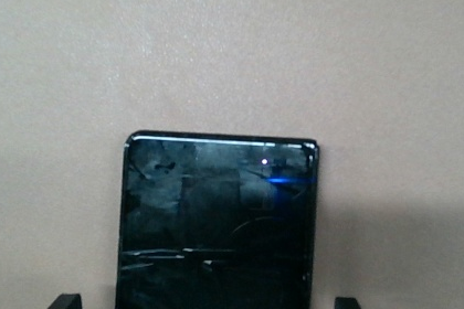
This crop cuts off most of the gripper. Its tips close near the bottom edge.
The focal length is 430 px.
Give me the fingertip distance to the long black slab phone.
approx 0.02 meters
